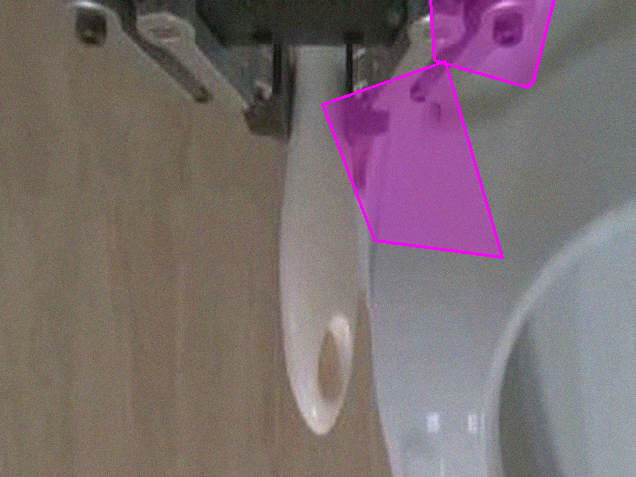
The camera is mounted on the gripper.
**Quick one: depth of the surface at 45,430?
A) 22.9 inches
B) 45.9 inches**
A)

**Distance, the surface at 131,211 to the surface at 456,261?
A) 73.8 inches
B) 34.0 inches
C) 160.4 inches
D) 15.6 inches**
D)

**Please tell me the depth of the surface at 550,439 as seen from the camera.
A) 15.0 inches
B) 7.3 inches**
A)

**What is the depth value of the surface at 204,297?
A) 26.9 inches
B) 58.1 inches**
A)

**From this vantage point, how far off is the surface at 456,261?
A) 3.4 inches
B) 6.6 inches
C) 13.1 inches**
C)

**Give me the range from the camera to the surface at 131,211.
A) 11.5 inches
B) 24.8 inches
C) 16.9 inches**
B)

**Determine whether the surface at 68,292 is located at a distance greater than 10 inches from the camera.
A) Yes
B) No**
A)

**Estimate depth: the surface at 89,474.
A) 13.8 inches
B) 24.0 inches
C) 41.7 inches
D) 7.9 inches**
B)

